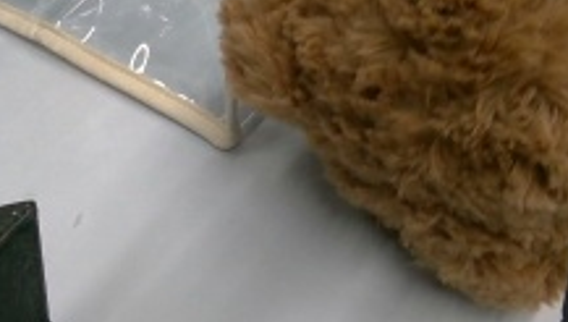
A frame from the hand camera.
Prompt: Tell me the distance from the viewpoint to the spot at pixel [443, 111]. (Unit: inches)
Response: The spot at pixel [443, 111] lies at roughly 5.6 in from the camera.

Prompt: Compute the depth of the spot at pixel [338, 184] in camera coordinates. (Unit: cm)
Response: Along the camera's viewing axis, the spot at pixel [338, 184] is 19.4 cm out.

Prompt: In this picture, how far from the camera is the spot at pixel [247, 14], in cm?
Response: The spot at pixel [247, 14] appears at a camera distance of 18.9 cm.

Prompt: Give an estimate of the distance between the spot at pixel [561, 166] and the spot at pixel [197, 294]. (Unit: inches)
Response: The 3D distance between the spot at pixel [561, 166] and the spot at pixel [197, 294] comes to 4.8 in.

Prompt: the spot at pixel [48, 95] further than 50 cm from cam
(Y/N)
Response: N

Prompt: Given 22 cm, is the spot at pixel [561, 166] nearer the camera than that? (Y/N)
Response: Y

